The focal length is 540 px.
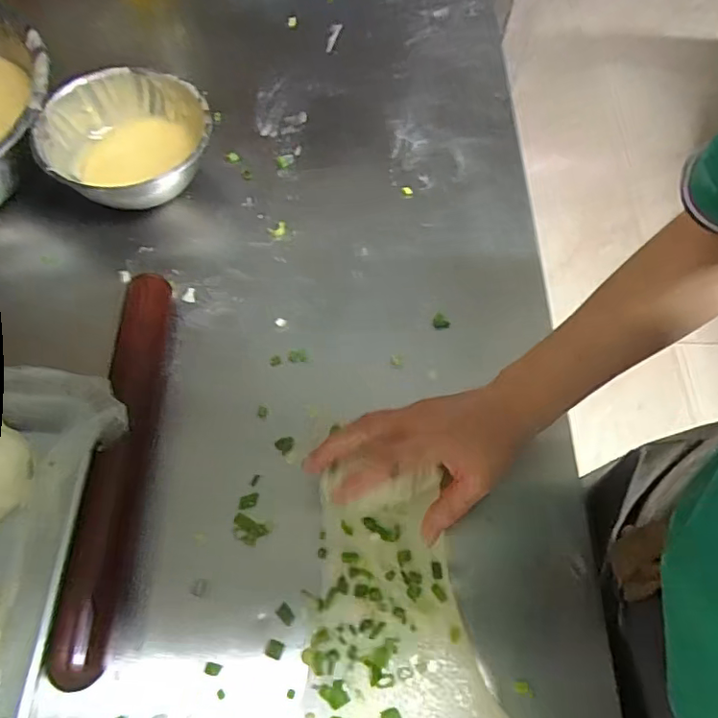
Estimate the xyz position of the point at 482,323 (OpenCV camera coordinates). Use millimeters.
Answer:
(117, -34, 515)

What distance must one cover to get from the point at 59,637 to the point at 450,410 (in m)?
0.306

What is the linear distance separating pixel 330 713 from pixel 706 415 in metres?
0.647

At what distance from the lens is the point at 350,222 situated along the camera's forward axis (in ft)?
1.885

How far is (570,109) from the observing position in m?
1.707

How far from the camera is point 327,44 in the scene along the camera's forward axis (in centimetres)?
70.7

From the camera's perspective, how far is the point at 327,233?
1.857 feet

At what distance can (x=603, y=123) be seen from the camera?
1.709m

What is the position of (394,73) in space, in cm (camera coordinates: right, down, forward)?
(4.5, -35.6, 68.0)

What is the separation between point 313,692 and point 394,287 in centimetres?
35.1

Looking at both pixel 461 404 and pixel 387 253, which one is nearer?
pixel 461 404

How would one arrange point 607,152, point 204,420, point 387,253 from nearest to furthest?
point 204,420 < point 387,253 < point 607,152

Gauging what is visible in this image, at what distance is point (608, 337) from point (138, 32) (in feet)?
2.777

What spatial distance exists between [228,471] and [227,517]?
0.037m

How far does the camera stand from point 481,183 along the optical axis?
1.964 ft

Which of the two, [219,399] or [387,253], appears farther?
[387,253]

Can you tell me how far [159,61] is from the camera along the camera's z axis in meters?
0.880

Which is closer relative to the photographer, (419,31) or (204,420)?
(204,420)

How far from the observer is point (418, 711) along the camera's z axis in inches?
14.88

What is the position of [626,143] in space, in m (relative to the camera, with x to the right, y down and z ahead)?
(0.830, -0.669, 1.692)

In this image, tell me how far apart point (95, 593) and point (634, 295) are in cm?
43.5

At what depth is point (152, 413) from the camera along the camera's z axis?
1.518 ft

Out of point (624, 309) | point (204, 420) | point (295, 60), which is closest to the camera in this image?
point (624, 309)
